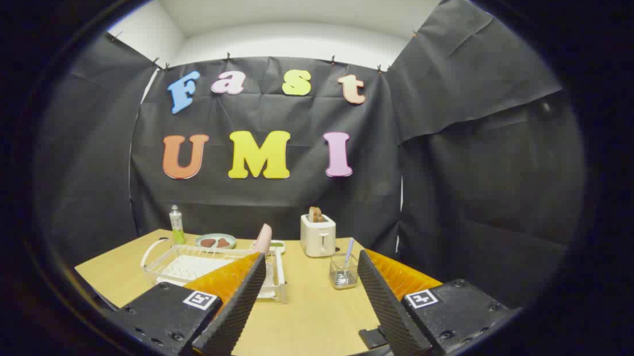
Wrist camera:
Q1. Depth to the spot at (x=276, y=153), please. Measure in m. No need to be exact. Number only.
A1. 1.03

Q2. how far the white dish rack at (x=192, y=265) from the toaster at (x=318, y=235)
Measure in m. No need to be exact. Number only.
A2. 0.51

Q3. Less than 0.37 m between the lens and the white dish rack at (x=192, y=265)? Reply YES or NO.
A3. NO

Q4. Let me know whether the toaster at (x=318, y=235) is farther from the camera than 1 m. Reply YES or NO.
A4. NO

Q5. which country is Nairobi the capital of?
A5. Kenya

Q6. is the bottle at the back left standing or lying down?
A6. standing upright

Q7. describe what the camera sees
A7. A gripper with two dark fingers faces a light wooden table holding a rack, a toaster, a bottle and a clear container, with colorful letters hung on black curtains behind.

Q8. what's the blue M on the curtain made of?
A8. The M is yellow, material unclear

